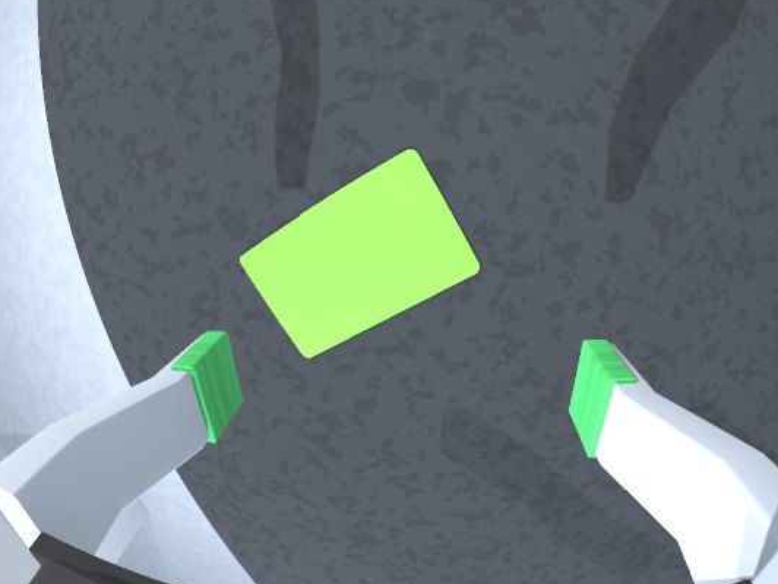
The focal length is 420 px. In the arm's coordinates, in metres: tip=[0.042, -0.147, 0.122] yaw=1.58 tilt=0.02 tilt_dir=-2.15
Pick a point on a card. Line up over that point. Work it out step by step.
Card: at (360, 255)
Spot straight below the gripper: (412, 314)
Offset right in the picture ≈ -0.021 m
Offset up in the picture ≈ 0.024 m
Picture right, in the arm's axes = (cos(yaw), sin(yaw)) = (cos(1.58), sin(1.58)) = (-0.009, 1.000)
Picture up, in the arm's axes = (-sin(yaw), cos(yaw)) = (-1.000, -0.009)
Move = offset right × picture right + offset up × picture up = -0.021 × (-0.009, 1.000) + 0.024 × (-1.000, -0.009) = (-0.024, -0.021) m
Target = tip + move = (0.042, -0.147) + (-0.024, -0.021) = (0.018, -0.168) m
Length of the move = √((-0.024)² + (-0.021)²) = 0.032 m
Already lined up (within 0.02 m)? 0.032 ≥ 0.02, so no
